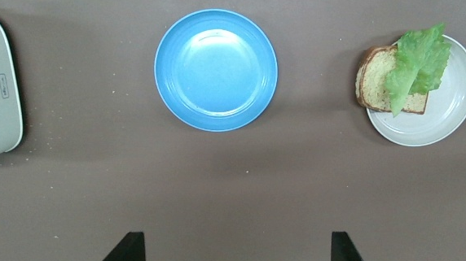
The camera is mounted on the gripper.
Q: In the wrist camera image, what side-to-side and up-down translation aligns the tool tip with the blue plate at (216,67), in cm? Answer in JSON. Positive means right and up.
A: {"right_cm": -6.2, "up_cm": 11.7}
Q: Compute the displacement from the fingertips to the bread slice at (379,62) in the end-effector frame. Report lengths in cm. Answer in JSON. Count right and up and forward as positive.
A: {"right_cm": 19.9, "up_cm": 12.3, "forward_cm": 34.5}
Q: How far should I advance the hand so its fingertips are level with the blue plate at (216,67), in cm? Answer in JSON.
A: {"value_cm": 37.5}
